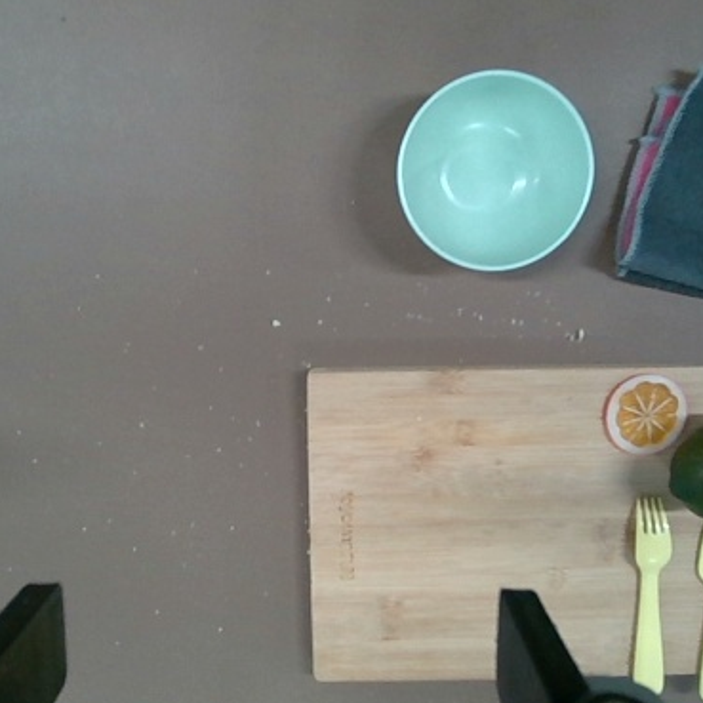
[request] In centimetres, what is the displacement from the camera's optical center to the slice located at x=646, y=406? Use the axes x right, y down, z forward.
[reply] 21.6, 4.7, 51.1
